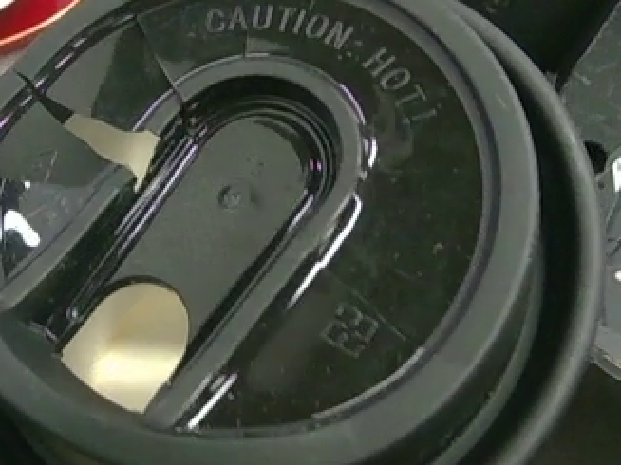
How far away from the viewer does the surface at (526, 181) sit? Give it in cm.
Somewhere near 8.1cm.
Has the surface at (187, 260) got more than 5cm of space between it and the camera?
Yep
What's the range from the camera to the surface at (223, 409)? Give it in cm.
7.7cm, roughly.
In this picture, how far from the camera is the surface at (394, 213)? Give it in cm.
Depth: 8.4cm.
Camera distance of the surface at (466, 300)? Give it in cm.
Roughly 7.7cm.
